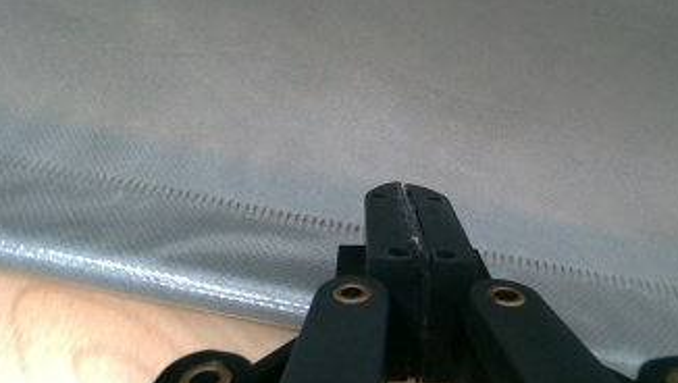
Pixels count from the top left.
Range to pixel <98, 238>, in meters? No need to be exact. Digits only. 0.09
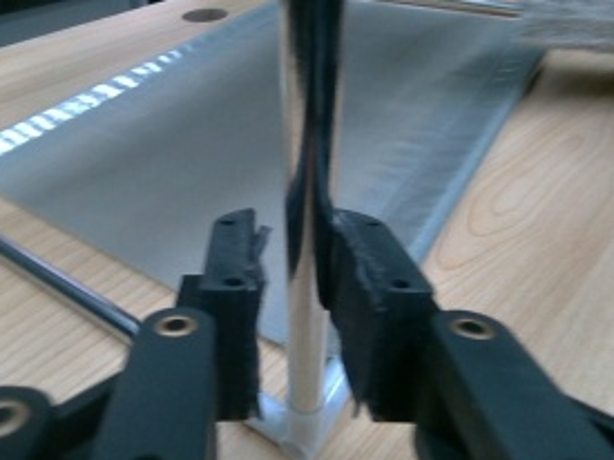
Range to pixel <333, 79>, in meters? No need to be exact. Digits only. 0.08
